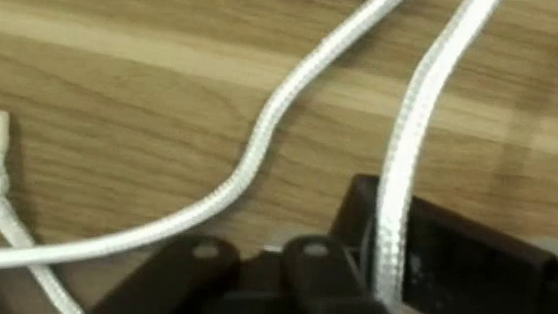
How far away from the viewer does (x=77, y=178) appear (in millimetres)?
239

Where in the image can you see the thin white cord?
(466,28)

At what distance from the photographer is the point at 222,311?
115mm

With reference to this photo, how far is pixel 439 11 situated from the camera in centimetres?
21.7

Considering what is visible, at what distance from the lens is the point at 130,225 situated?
0.804ft

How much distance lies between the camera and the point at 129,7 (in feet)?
0.715

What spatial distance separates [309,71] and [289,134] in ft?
0.072

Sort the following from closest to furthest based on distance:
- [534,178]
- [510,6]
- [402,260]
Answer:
[402,260]
[510,6]
[534,178]

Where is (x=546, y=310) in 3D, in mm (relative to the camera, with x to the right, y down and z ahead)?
(37, 21, 105)

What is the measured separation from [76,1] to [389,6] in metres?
0.095

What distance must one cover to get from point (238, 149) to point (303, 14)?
0.048 metres

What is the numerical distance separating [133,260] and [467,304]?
0.153m

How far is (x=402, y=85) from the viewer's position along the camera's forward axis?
0.739 feet

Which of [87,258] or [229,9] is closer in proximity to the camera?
[229,9]

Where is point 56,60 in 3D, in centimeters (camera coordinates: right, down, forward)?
(-7.0, -3.1, 22.5)

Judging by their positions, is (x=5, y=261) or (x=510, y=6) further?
(x=5, y=261)

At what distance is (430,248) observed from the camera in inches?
5.69

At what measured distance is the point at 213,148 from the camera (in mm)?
234
